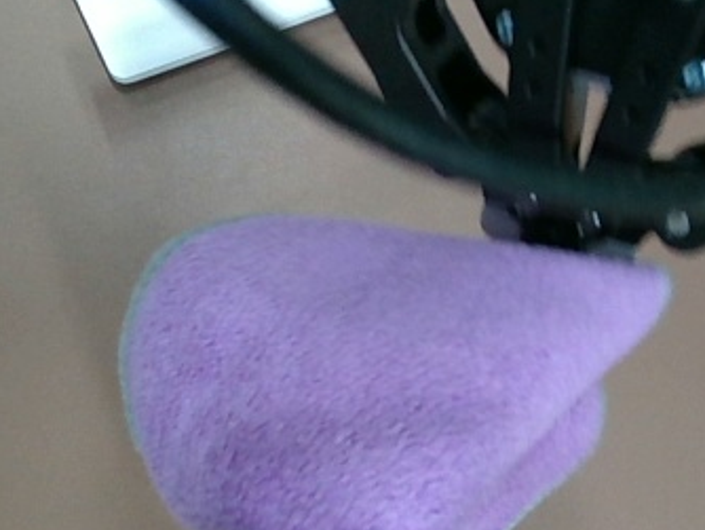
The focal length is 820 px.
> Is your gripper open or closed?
Closed on the purple cloth
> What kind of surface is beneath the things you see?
They are above a plain, smooth brownish surface.
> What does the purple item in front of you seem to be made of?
It seems to be made of a soft, fuzzy fabric, like microfiber.
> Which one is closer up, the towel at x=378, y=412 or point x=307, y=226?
The towel at x=378, y=412.
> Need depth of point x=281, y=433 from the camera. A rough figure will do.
~14 centimetres.
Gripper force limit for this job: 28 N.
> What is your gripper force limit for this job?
The gripper force limit is 28 N.
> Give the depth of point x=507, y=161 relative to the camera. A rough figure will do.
~14 centimetres.
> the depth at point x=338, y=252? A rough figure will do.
~16 centimetres.
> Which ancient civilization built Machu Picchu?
The Inca
